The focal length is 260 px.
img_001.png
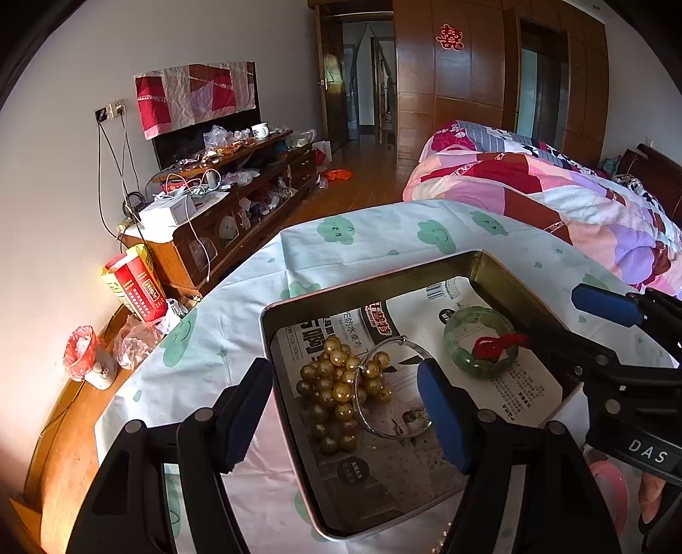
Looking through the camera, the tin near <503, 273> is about 192 mm away.
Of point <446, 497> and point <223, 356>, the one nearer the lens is point <446, 497>.
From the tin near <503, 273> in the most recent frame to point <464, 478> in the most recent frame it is 161 mm.
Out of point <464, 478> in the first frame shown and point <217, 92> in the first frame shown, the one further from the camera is point <217, 92> in the first frame shown.
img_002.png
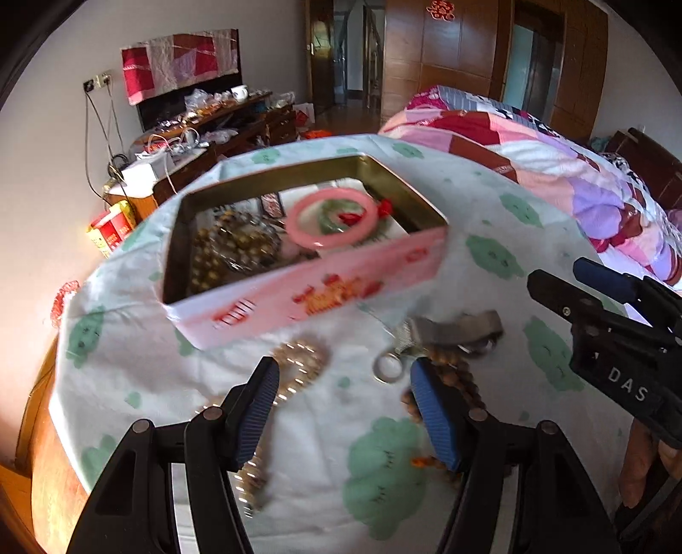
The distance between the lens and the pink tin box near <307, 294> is 157 mm.
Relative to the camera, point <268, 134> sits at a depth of 1490 mm.
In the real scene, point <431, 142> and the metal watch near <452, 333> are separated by 549 mm, point to point.
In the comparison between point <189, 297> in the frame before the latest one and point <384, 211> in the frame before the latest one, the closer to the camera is point <384, 211> in the frame before the latest one.
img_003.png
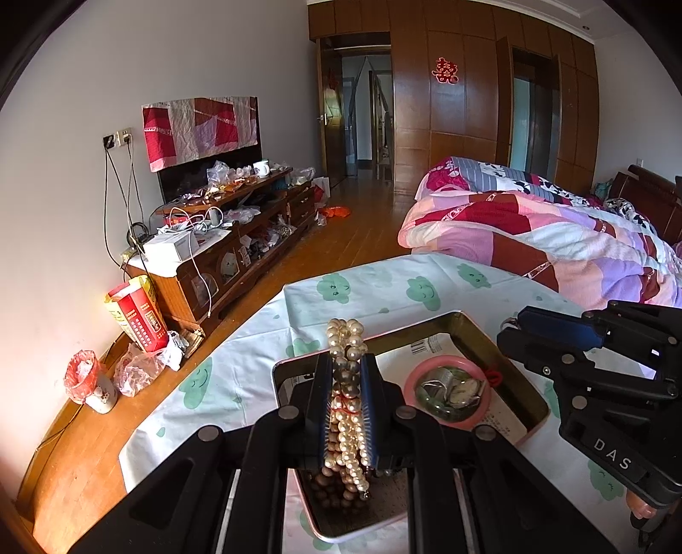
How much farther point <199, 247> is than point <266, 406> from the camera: 736 mm.
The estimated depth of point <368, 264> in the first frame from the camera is 268 mm.
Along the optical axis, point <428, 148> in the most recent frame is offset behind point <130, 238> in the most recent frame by 1567 mm.
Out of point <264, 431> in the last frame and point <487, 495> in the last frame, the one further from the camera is point <264, 431> in the last frame.
